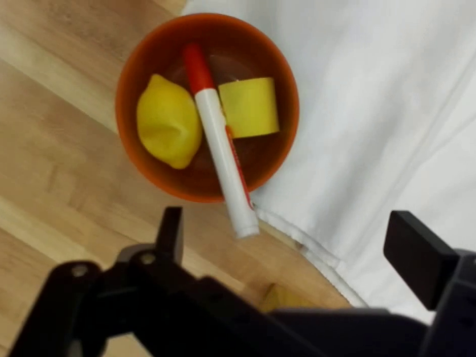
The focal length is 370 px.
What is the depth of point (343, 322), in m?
0.091
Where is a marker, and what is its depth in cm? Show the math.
Position in the image: (219, 141)
Edge pixels: (189, 44), (249, 235)
Size in the image = sqrt((249 - 189)^2 + (235 - 44)^2) = 200 px
Real size: about 13.7 cm
Distance = focal length * real size / size in the image = 370 * 13.7 / 200 = 25.3 cm
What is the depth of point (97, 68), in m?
0.300
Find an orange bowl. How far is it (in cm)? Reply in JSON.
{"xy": [288, 102], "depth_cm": 24.5}
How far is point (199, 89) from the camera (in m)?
0.251
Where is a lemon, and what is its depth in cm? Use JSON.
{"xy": [170, 122], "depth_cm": 24.5}
